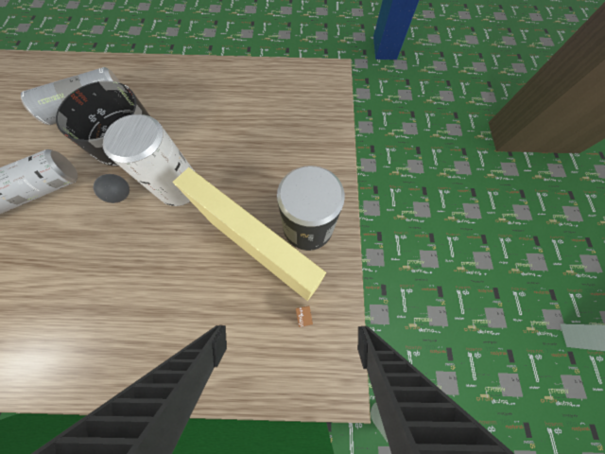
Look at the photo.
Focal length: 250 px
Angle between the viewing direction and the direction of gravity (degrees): 20
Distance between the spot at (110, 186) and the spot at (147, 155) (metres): 0.127
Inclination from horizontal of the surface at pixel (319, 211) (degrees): 0
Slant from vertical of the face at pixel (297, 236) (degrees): 0
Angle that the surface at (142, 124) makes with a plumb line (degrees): 90
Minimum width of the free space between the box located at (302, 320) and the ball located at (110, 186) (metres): 0.299
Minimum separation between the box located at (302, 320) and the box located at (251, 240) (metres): 0.008
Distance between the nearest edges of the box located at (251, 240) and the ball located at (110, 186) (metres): 0.132
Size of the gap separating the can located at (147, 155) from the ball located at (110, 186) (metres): 0.035
